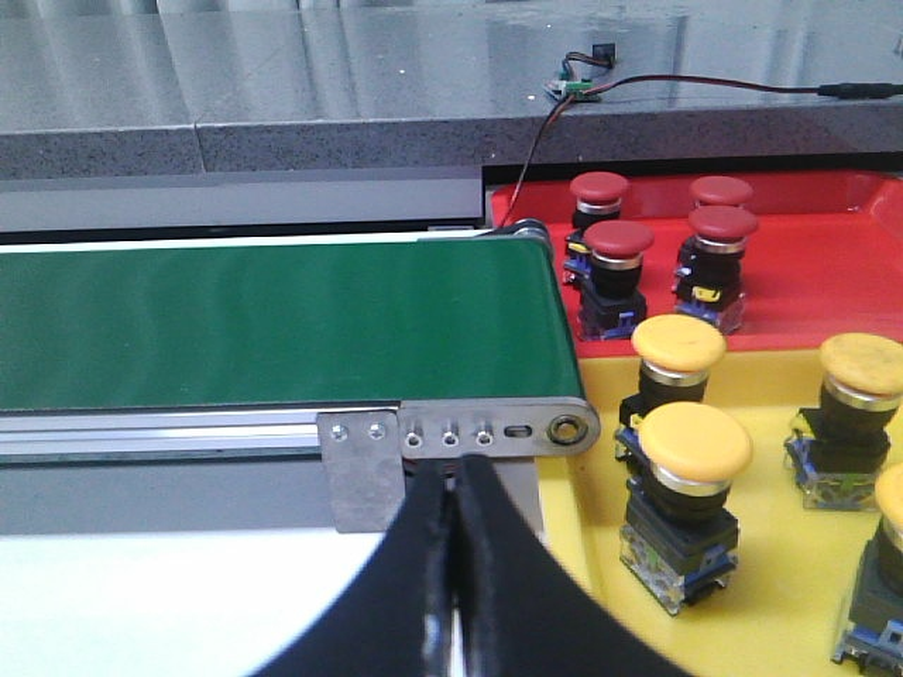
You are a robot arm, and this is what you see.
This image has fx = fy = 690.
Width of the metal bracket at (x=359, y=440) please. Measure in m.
0.032 meters
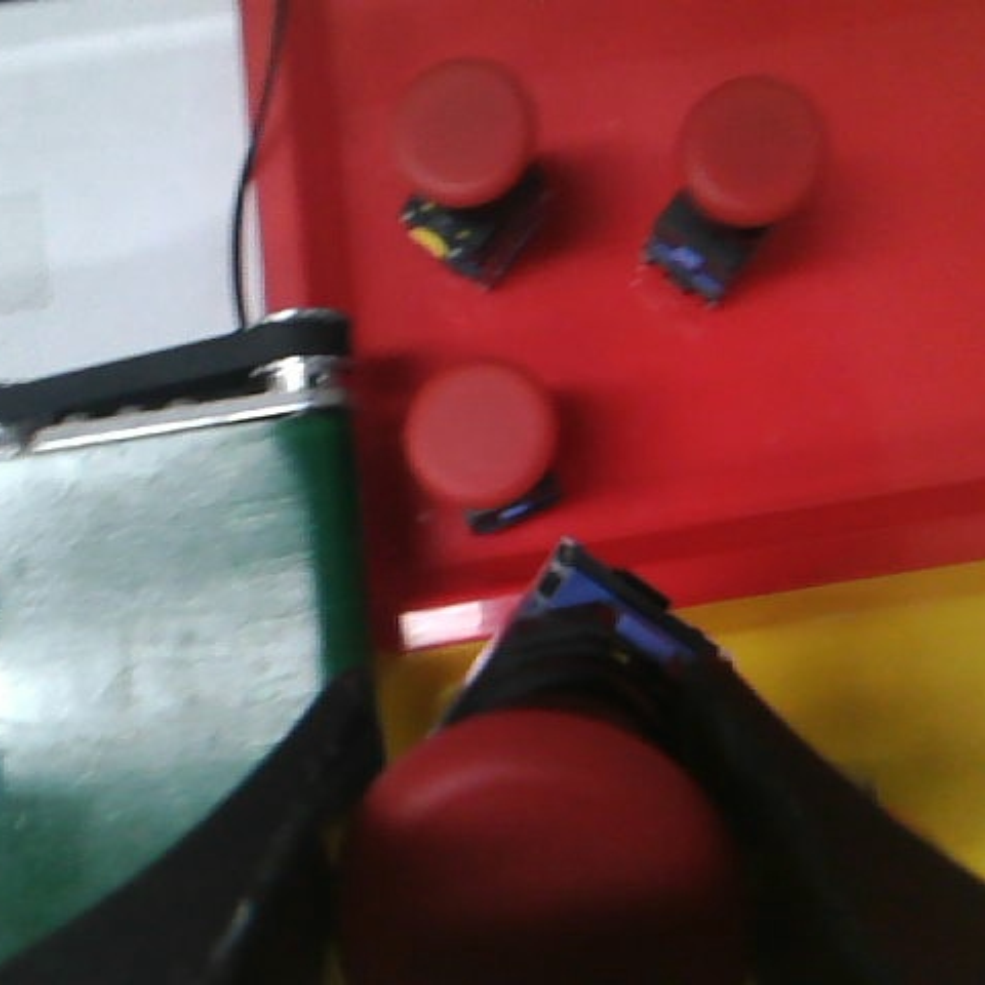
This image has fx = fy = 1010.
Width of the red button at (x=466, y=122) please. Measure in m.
0.036 meters
